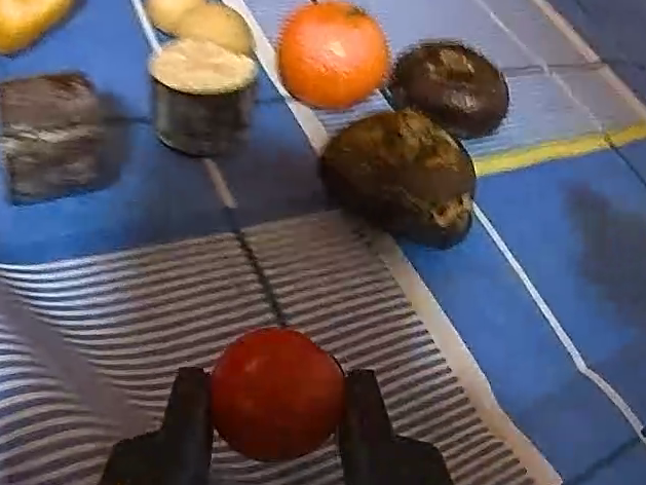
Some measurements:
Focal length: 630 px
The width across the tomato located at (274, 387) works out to 2.4 cm.
